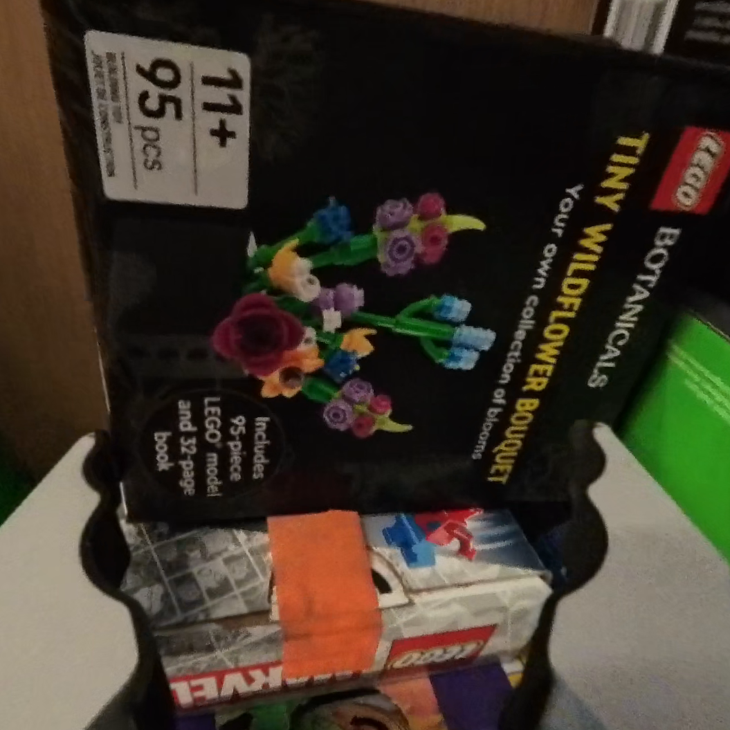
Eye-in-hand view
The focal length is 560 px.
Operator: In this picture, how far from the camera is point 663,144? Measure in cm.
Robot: 12.1 centimetres
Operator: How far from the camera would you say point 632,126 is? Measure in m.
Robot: 0.118 metres
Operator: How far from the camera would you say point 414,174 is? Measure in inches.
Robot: 4.4 inches
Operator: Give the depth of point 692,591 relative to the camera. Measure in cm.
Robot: 7.9 centimetres
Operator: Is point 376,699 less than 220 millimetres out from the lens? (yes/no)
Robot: Yes
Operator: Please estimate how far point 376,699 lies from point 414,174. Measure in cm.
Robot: 14.2 centimetres
